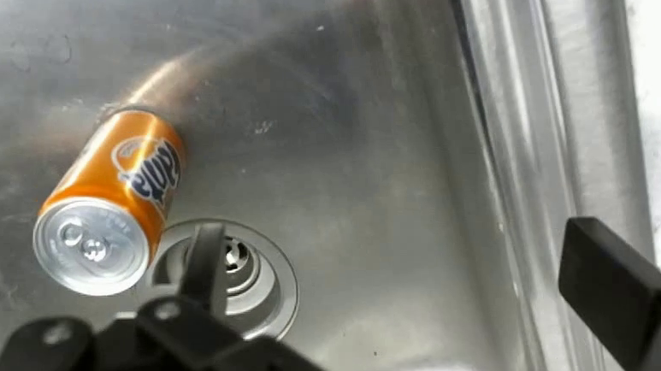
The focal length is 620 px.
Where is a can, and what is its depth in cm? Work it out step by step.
Pixel: (112, 187)
Opposite edges: (67, 171), (161, 234)
Apparent span = sqrt((161 - 67)^2 + (234 - 171)^2) = 113 px
True span: about 5.4 cm
Depth = focal length * true span / apparent span = 620 * 5.4 / 113 = 29.6 cm
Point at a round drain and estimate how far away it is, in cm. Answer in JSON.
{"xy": [249, 284], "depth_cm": 44.8}
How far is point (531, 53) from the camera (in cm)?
21.6
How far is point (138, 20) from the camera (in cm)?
34.6
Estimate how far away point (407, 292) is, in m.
0.416
